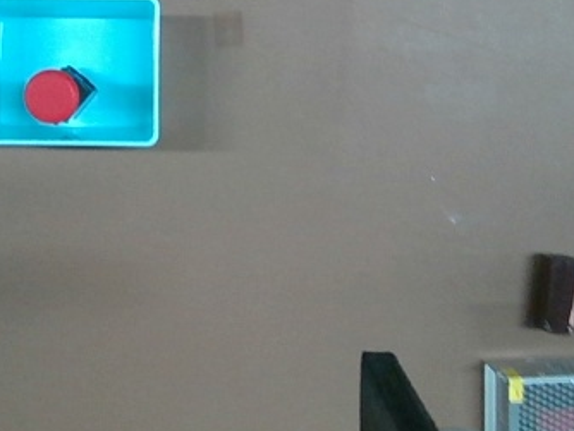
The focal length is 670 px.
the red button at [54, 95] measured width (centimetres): 3.9
